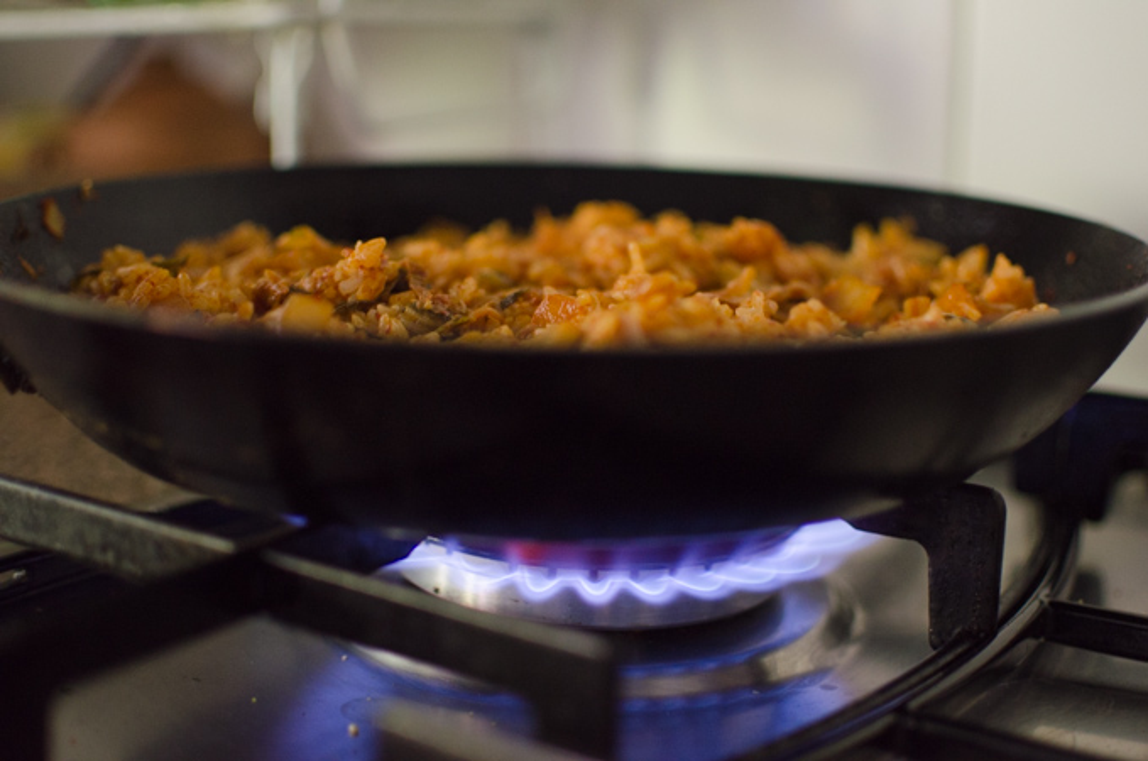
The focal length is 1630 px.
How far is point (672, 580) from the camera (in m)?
0.37
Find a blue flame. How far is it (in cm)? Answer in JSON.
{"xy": [655, 582], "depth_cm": 36.6}
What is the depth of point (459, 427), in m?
0.29
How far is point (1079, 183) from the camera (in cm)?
50.4
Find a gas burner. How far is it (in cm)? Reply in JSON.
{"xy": [697, 655], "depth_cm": 36.0}
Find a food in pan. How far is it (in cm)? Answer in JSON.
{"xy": [575, 283], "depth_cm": 42.4}
